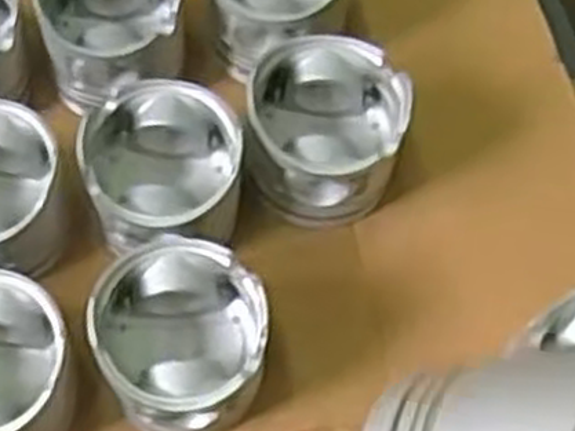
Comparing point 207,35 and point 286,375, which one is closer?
point 286,375

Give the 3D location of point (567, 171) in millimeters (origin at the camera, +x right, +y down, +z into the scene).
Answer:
(174, -29, 702)

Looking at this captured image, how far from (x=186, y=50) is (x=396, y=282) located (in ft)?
0.68

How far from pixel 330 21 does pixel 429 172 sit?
0.393ft

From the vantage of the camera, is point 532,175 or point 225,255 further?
point 532,175

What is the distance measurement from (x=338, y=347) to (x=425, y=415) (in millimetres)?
268

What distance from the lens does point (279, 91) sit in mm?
664

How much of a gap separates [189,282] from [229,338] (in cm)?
4.1

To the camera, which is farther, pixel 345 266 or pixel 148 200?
pixel 345 266

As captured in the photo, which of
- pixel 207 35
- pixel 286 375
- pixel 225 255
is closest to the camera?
pixel 225 255

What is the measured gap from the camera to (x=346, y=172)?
61.5 centimetres

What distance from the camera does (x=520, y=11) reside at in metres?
0.75

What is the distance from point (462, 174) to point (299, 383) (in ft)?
0.56

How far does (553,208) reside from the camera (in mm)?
694

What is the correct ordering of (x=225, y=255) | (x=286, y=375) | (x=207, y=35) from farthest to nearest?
(x=207, y=35)
(x=286, y=375)
(x=225, y=255)

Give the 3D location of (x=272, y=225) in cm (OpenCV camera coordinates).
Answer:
(-1.0, 0.6, 68.4)

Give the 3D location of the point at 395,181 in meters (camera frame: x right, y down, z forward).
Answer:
(0.067, -0.022, 0.691)

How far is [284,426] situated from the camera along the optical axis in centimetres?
64.2

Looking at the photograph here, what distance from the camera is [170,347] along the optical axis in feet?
2.01

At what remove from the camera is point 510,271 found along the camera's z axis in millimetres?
680

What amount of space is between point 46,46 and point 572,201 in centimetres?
34.1

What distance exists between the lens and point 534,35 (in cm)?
73.8

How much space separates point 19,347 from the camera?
1.972 ft
